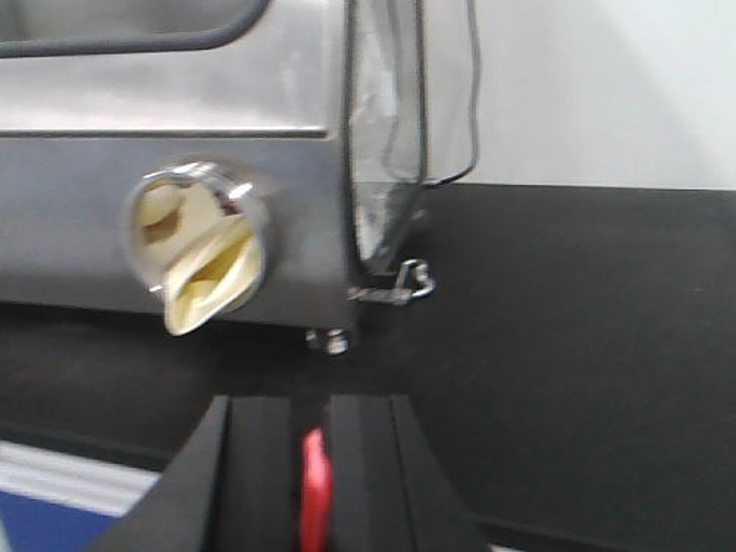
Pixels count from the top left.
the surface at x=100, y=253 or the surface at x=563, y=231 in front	The surface at x=100, y=253.
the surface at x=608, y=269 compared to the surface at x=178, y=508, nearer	The surface at x=178, y=508.
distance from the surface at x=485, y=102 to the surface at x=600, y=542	752 millimetres.
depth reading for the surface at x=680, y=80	1029 millimetres.
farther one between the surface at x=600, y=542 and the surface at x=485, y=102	The surface at x=485, y=102.
